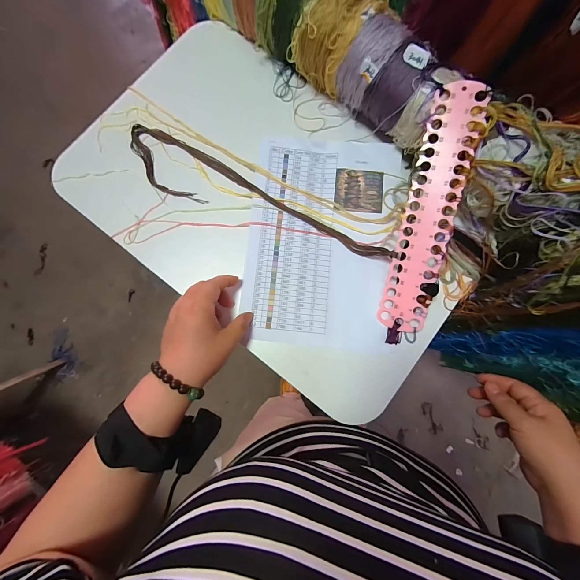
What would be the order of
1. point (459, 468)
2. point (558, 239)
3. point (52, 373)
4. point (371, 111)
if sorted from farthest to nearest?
point (52, 373)
point (459, 468)
point (371, 111)
point (558, 239)

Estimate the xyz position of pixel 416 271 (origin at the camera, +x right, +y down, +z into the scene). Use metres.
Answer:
(0.160, -0.024, 0.357)

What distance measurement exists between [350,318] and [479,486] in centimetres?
127.3

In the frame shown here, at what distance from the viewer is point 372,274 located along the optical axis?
0.384m

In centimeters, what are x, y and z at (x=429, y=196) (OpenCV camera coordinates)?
(17.0, -11.4, 34.4)

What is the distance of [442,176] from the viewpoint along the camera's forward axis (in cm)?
33.7

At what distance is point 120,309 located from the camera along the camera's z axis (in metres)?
1.340

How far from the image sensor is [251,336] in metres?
0.376

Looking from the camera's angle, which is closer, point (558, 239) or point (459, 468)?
point (558, 239)

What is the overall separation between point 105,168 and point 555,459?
0.669m

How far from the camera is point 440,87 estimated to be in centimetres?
33.1

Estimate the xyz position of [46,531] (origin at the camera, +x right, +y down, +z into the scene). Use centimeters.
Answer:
(-21.9, 21.8, 25.5)

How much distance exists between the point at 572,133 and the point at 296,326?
38.1 centimetres

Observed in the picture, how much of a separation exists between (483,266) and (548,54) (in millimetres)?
276

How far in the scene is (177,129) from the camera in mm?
436

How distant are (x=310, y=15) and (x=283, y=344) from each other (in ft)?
1.396

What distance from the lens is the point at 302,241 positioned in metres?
0.395

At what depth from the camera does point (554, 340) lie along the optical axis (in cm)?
43.2

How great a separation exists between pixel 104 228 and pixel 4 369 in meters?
1.523

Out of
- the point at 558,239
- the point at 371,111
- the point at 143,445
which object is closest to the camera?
the point at 143,445

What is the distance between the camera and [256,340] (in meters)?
0.373

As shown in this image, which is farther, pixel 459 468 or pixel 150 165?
pixel 459 468
